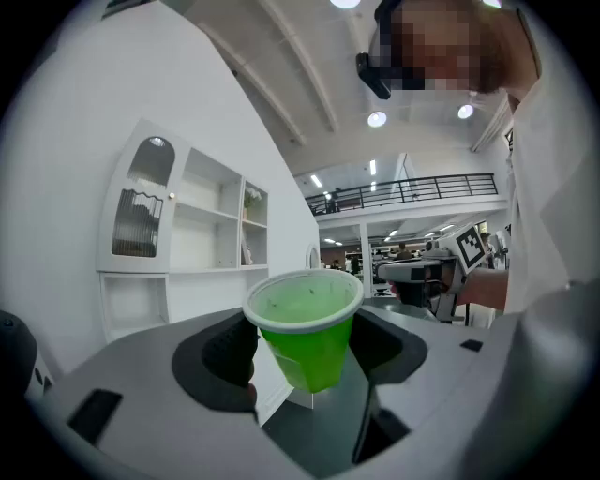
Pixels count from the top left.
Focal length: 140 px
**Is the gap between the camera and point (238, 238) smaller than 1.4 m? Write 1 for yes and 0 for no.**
1

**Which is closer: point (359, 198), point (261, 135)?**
point (261, 135)

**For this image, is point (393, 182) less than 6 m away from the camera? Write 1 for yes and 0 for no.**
1

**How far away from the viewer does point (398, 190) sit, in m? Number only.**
3.94

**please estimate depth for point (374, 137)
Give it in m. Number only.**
3.77

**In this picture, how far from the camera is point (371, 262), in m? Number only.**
3.95

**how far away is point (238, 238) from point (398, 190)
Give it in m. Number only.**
4.96

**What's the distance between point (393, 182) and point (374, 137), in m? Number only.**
1.63

